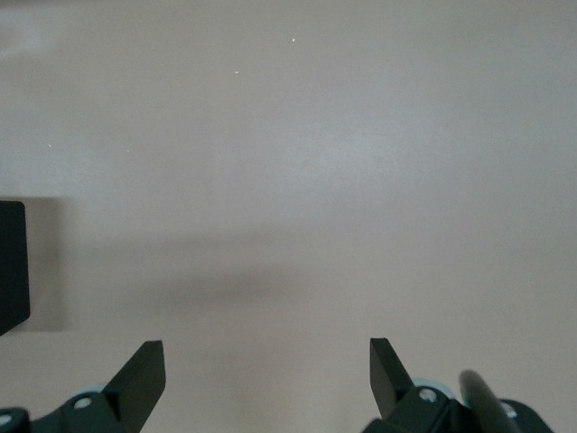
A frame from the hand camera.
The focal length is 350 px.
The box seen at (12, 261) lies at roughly 0.592 metres from the camera.
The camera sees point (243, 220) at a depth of 0.635 metres.
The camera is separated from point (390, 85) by 0.611 metres.
